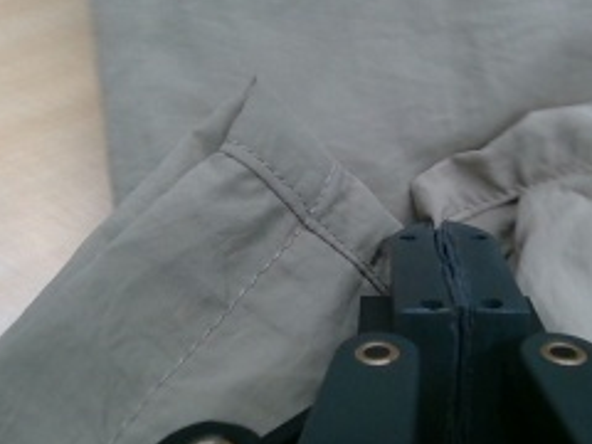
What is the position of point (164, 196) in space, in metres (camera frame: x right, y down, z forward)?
(-0.024, -0.005, 0.107)

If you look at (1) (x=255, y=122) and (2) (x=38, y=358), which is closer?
(2) (x=38, y=358)

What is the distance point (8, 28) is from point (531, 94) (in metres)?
0.139

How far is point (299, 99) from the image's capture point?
133mm

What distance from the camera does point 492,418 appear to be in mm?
73

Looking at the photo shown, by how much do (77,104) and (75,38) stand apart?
0.075 feet

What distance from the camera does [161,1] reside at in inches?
5.87

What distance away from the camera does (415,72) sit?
14.0cm

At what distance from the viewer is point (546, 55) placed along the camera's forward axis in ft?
0.468

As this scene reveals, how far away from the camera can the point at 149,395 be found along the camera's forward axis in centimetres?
9.3

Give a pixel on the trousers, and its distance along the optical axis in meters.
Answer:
(551,53), 0.143 meters

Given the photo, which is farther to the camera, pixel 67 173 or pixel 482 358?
pixel 67 173

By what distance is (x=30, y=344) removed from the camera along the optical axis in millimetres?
95

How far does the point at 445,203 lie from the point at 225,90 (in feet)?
0.191

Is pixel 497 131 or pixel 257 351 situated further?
pixel 497 131

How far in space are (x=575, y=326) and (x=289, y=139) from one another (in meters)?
0.070

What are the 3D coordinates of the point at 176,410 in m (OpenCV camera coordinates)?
(-0.019, 0.031, 0.092)

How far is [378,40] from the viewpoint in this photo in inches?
5.76
